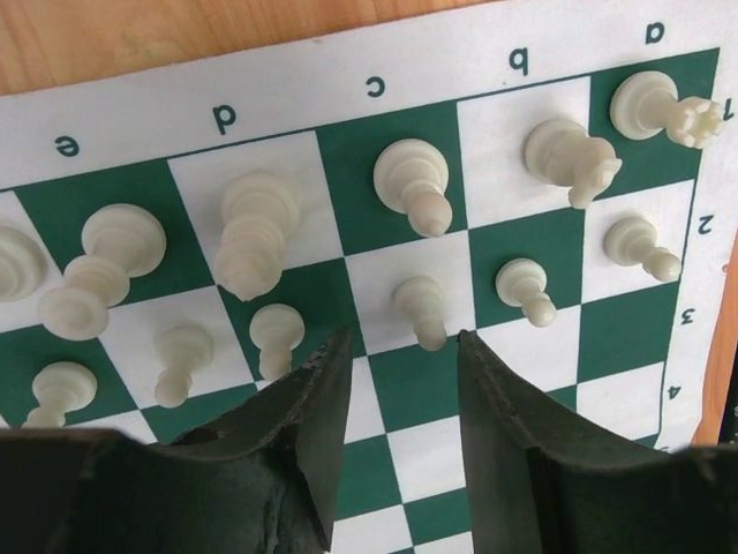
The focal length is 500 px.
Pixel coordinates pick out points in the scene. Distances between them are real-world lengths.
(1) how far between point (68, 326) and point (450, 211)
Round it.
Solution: about 0.08 m
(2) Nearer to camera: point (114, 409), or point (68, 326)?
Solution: point (68, 326)
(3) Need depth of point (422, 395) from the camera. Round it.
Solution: about 0.17 m
